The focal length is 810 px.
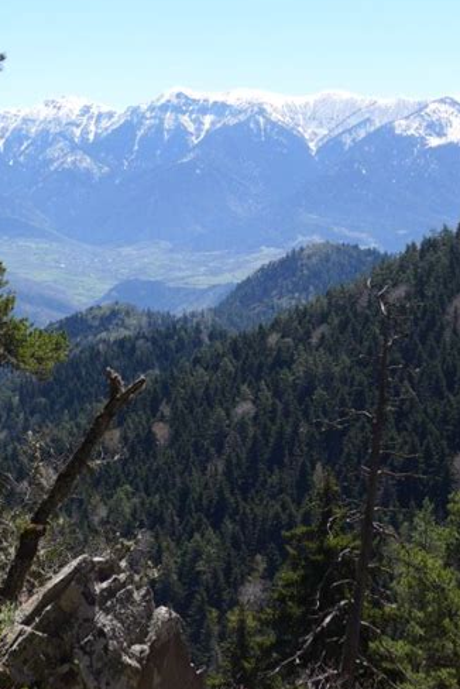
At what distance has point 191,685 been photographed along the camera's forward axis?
11.9 m

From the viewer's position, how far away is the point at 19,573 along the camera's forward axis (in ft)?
36.2

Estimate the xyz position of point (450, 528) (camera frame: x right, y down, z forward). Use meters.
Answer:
(12.66, 10.55, 46.95)

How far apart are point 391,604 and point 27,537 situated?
412 inches

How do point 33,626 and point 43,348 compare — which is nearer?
point 33,626

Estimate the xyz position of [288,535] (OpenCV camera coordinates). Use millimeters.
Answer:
(2095, 6854, 29233)

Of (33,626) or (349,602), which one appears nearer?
(33,626)

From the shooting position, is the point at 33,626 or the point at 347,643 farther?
the point at 347,643

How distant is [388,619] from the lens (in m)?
26.1

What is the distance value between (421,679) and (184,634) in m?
20.3

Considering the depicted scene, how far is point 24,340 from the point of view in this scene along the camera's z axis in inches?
743

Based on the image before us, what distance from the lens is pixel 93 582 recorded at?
10346 mm

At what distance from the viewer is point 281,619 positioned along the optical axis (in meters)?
28.1

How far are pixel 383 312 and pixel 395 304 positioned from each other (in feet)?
3.40

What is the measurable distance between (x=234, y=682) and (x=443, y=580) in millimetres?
10172

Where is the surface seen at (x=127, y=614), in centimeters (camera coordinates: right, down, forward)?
(-135, 357, 1074)

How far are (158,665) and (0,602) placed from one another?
2351 mm

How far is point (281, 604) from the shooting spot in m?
29.3

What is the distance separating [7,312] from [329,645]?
14.0 m

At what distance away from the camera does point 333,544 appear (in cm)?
2578

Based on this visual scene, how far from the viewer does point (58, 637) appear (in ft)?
32.0

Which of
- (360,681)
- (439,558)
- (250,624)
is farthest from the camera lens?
(439,558)

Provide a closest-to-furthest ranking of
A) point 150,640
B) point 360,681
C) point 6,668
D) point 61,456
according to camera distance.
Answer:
point 6,668 → point 150,640 → point 61,456 → point 360,681
